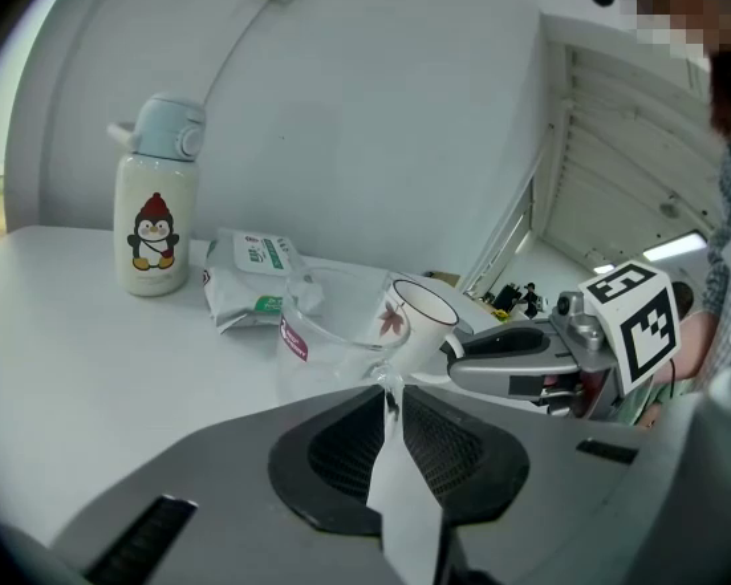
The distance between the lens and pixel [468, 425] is 2.2 in.
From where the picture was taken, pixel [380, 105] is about 15.5 in away.
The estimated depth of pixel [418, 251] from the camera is 35.0 in.
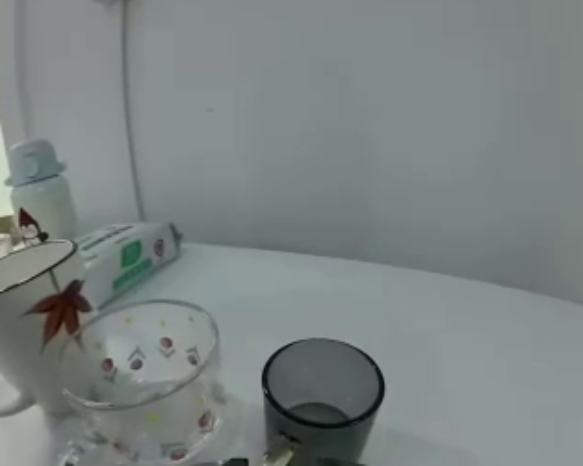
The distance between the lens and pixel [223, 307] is 10.0 in.
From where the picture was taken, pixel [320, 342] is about 4.9 in away.
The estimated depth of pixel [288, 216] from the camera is 20.0 in.
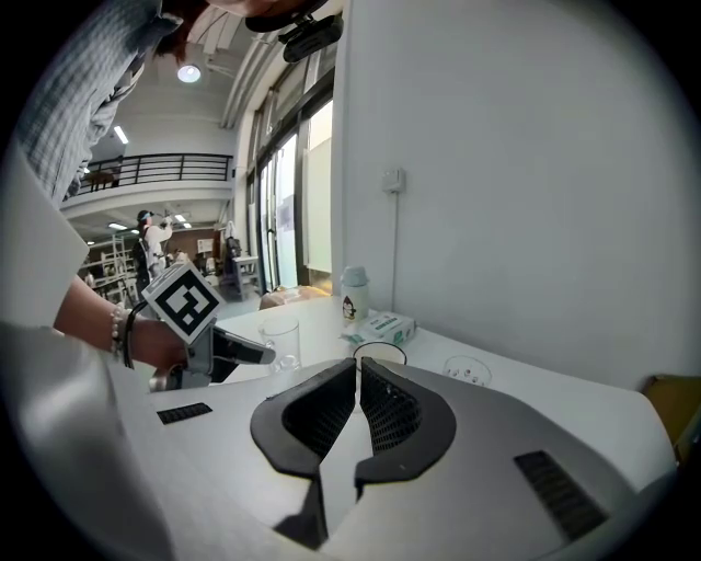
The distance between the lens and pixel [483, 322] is 17.1 in.
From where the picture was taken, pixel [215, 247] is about 113.4 in away.
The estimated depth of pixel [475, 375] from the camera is 10.7 in.
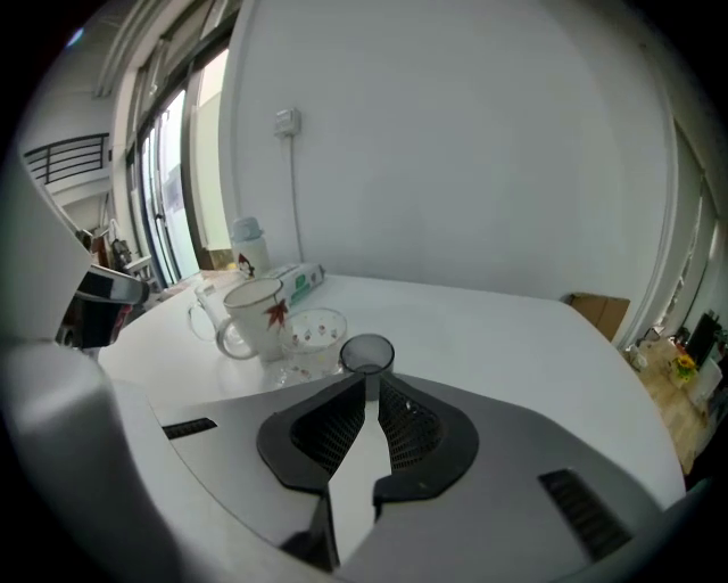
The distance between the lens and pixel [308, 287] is 15.2 in.
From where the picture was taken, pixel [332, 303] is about 13.8 in away.
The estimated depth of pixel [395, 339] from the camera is 10.0 in.
